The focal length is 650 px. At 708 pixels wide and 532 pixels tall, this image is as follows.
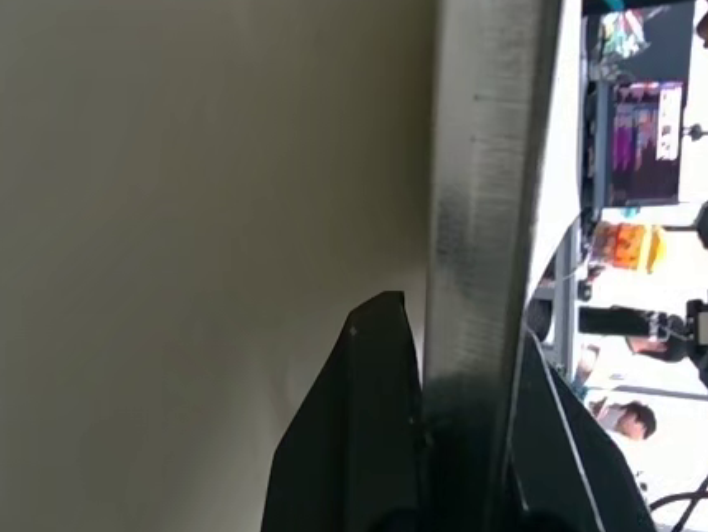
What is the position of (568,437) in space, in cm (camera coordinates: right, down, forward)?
(2.2, 1.8, 6.6)

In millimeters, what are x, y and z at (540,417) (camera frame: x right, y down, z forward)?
(20, 16, 68)

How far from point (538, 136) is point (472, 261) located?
0.49 inches

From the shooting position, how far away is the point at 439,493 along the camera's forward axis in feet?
0.21

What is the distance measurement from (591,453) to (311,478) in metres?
0.03

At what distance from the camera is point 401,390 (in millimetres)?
71

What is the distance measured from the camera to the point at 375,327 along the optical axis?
8.1cm

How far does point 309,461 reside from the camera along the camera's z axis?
0.215ft

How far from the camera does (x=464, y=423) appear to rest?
0.06 meters

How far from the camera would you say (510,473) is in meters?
0.06

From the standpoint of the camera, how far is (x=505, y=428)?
6.1cm

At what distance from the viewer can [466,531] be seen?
0.06 m

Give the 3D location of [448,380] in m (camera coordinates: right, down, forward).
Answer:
(0.009, 0.011, 0.062)

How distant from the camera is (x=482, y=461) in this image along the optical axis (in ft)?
0.20
